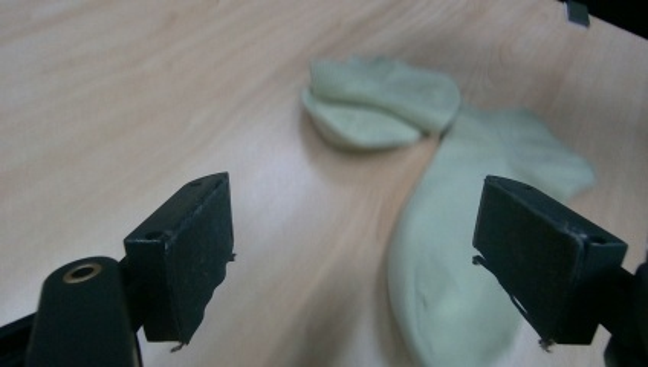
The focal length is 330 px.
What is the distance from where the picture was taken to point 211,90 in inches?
8.35

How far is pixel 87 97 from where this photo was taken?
0.195 meters

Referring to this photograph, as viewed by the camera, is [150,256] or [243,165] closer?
[150,256]

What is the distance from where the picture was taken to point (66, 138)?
0.581 ft

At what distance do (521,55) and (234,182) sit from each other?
0.272 meters

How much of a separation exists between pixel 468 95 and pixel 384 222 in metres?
0.134

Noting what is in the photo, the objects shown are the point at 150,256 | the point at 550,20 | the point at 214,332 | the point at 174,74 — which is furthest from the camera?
the point at 550,20

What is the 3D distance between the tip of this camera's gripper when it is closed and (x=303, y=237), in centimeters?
5.7

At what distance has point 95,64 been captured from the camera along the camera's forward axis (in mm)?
211

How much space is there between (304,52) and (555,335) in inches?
9.00

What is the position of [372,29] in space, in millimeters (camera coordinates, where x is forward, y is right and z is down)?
(277, 40, -129)

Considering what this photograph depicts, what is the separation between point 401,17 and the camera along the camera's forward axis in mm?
295

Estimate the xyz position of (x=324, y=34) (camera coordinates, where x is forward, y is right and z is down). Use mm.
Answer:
(263, 0, -119)

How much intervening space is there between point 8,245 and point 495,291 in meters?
0.223

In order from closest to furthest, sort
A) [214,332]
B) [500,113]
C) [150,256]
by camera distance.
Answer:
[150,256]
[214,332]
[500,113]

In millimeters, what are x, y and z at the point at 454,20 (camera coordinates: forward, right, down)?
(307, 121, -152)

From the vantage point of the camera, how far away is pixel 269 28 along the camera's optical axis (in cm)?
25.9

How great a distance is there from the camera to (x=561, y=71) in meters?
0.283

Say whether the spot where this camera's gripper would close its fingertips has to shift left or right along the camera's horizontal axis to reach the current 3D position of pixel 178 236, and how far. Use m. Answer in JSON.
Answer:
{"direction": "left", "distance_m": 0.038}

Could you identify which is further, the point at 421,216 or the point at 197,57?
the point at 197,57

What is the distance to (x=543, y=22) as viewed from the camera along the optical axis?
1.086 ft

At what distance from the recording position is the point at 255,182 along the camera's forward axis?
178 mm

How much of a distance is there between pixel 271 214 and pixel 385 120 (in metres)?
0.101

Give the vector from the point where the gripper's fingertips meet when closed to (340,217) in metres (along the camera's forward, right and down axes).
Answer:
(0.059, -0.001, 0.010)

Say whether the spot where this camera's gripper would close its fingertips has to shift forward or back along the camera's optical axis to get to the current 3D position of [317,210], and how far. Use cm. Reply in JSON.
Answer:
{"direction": "forward", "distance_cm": 6.0}

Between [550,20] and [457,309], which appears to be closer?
[457,309]

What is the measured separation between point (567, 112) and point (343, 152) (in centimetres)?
18.6
